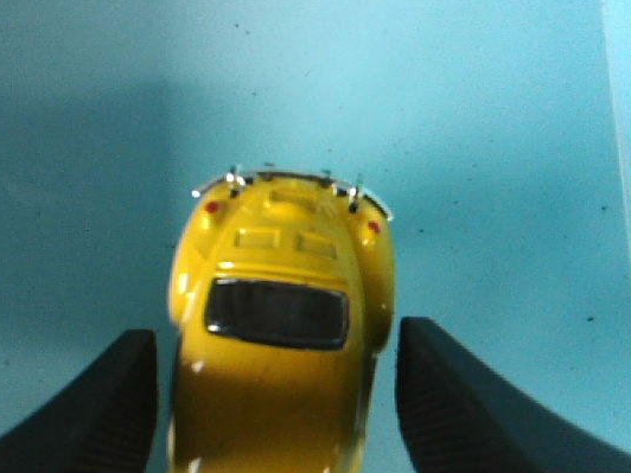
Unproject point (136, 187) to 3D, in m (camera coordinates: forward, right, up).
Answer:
(0.171, -0.053, 0.015)

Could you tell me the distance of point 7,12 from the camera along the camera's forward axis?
17.0 centimetres

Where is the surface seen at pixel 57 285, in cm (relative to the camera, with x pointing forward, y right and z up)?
(17.1, -7.6, -1.4)

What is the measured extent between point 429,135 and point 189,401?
10.8 cm

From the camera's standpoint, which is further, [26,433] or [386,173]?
[386,173]

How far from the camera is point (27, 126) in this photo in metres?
0.170

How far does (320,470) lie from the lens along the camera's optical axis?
0.103 m

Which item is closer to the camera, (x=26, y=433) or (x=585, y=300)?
(x=26, y=433)

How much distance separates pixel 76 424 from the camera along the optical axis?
3.07 inches

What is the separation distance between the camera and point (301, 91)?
173 millimetres

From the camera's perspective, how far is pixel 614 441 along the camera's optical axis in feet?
0.570

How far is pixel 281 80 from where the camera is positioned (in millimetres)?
173

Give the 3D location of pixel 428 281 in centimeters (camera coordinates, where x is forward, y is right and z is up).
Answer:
(17.4, 3.3, -1.3)

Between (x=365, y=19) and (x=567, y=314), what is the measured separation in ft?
0.346

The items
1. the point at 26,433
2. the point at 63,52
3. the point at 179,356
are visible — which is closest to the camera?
the point at 26,433

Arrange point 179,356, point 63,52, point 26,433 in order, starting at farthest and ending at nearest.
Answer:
point 63,52, point 179,356, point 26,433

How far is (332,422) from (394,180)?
88mm

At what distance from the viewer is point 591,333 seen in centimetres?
17.4

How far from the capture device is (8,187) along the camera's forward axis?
6.71 inches

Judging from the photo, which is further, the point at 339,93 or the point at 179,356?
the point at 339,93

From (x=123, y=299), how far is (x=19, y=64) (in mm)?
77

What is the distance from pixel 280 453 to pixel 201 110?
10.6cm
